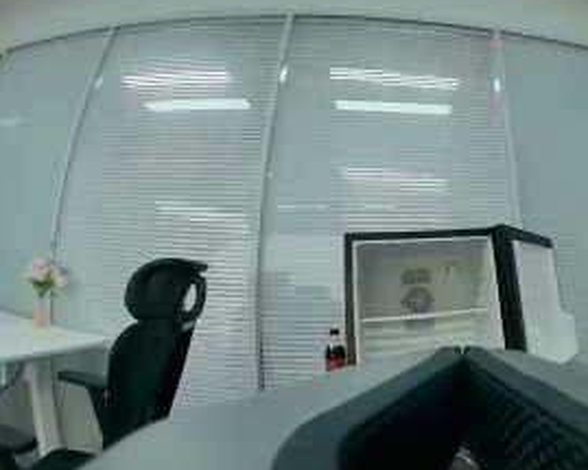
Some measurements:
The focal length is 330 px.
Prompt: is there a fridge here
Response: yep

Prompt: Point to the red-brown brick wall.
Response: not in frame

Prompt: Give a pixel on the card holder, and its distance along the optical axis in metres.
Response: not in view

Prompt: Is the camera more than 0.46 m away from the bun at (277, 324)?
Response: not in view

